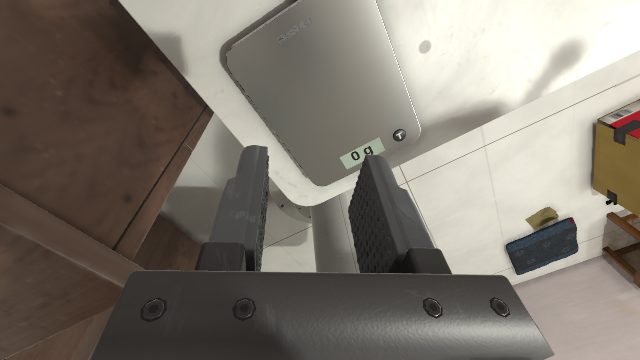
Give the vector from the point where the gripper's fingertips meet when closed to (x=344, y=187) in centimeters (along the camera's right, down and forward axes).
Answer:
(4.3, 1.1, 30.5)

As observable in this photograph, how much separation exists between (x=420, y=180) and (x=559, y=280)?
61.76 inches

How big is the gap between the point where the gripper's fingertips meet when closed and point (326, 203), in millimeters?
951

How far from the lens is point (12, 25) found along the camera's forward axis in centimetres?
22.9

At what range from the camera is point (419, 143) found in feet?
1.313

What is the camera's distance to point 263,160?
10.8 cm

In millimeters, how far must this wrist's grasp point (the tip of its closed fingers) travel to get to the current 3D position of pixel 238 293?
77

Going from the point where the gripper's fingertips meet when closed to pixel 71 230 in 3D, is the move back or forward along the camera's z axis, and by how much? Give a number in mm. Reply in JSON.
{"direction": "forward", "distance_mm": 57}

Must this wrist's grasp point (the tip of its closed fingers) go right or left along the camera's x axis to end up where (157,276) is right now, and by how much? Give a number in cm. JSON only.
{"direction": "left", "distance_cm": 3.2}

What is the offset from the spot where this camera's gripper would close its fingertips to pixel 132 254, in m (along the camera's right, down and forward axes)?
(-0.158, 0.063, 0.103)

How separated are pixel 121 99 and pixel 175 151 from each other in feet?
0.254

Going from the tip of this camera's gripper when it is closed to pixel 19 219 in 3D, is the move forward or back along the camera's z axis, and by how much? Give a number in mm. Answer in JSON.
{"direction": "forward", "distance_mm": 35}

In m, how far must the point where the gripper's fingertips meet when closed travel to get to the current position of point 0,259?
0.211

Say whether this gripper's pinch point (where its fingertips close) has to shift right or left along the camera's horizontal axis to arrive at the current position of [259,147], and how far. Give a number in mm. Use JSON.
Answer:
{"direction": "left", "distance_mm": 22}

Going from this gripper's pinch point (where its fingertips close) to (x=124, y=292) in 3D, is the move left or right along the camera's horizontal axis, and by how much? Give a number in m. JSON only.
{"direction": "left", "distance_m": 0.037}

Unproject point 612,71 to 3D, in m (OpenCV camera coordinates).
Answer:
(1.237, -0.459, 1.152)

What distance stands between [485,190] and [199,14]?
1.610 meters

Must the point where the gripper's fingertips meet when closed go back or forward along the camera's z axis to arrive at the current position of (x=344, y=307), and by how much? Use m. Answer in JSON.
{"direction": "back", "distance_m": 0.070}

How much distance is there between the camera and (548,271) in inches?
81.08

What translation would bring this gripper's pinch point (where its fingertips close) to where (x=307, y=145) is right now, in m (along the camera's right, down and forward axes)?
(-0.013, -0.047, 0.233)
